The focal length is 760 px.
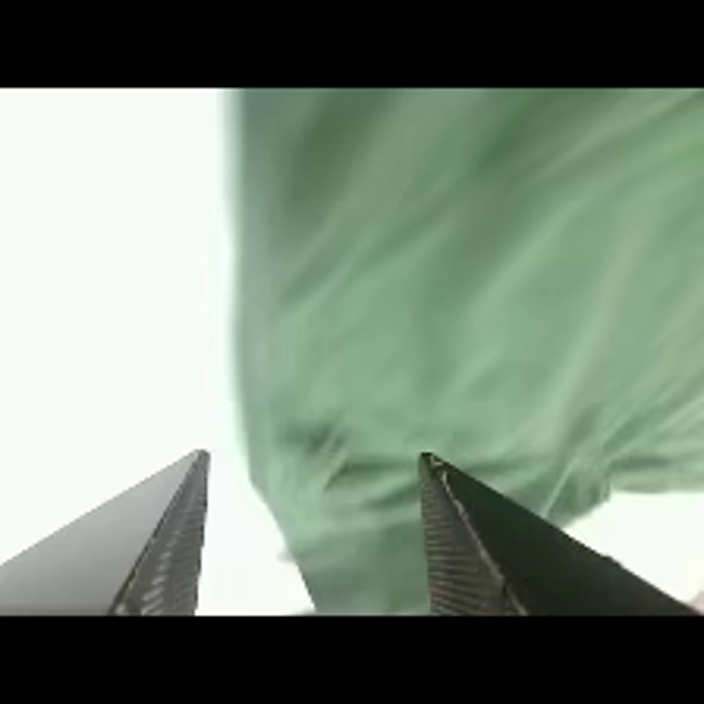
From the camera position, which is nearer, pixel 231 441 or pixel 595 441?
pixel 231 441

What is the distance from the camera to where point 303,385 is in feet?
0.826

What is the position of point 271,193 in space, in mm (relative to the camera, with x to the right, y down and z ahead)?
(-14, -44, 193)

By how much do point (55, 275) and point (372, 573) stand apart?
249mm

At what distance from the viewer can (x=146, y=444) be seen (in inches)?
9.57

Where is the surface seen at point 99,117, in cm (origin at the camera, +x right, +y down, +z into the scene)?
(-4.9, -5.3, 16.2)

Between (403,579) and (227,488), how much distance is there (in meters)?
0.160

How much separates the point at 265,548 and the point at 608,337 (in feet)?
0.545

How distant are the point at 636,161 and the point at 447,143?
7.3 cm

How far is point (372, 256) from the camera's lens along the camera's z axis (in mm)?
222

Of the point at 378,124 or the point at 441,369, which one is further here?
the point at 441,369

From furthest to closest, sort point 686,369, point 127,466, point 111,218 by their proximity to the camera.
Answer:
point 686,369 > point 127,466 > point 111,218

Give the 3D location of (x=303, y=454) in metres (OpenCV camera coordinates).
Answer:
(-0.009, 0.033, 0.281)

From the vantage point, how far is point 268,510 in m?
0.300

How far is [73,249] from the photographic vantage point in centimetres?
18.2

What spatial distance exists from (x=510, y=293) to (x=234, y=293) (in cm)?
10.1

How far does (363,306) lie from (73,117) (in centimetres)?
10.5

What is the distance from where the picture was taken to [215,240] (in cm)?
19.6

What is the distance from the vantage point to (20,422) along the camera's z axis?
21.5 centimetres

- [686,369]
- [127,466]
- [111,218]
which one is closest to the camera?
[111,218]

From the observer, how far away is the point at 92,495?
9.87 inches

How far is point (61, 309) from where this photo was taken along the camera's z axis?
0.633 ft

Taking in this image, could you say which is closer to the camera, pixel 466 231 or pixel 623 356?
pixel 466 231
